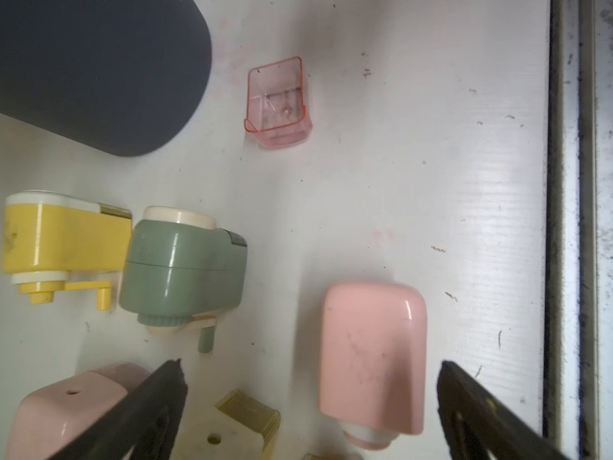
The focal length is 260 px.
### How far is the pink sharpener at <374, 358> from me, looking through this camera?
4.8 inches.

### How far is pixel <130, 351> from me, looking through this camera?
10.1 inches.

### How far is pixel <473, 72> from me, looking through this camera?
8.0 inches.

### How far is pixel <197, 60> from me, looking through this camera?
10.3 inches.

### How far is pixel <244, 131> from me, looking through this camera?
10.1 inches.

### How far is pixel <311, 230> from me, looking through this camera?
8.7 inches.

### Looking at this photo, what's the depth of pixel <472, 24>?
8.2 inches.

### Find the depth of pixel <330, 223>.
8.6 inches.

